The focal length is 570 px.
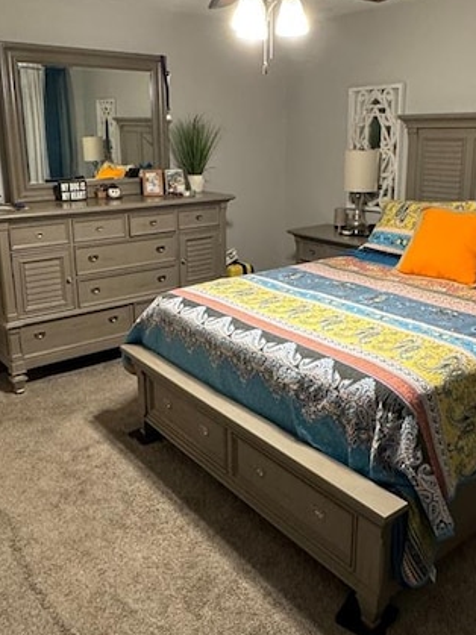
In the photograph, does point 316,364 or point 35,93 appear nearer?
point 316,364

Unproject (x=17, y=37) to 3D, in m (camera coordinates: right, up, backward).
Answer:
(-1.40, 1.80, -3.55)

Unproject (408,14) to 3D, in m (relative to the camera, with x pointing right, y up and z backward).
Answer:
(1.21, 2.15, -3.82)

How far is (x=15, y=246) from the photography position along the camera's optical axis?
3.38 m

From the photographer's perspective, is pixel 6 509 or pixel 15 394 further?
pixel 15 394

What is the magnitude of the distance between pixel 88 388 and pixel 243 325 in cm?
155

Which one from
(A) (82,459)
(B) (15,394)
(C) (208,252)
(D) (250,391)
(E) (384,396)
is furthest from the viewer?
(C) (208,252)

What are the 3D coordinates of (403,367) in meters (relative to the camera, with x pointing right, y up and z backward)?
(0.56, -0.16, -1.92)

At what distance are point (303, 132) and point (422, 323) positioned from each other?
304 cm

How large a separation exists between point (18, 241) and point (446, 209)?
98.5 inches

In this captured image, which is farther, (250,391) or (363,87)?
(363,87)

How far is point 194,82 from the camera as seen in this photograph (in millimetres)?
4366

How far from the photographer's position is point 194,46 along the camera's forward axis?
14.0 ft

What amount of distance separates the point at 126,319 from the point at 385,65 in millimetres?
2636

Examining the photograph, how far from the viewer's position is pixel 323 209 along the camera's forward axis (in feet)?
16.1

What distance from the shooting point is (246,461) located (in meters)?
2.29

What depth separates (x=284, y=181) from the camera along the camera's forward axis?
517 centimetres

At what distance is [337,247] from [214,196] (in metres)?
1.00

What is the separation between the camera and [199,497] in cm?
254

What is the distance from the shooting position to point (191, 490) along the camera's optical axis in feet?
8.49

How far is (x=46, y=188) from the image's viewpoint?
382cm

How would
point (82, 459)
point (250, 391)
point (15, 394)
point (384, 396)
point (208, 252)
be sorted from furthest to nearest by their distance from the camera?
point (208, 252) → point (15, 394) → point (82, 459) → point (250, 391) → point (384, 396)

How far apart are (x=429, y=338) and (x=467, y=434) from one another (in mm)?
399
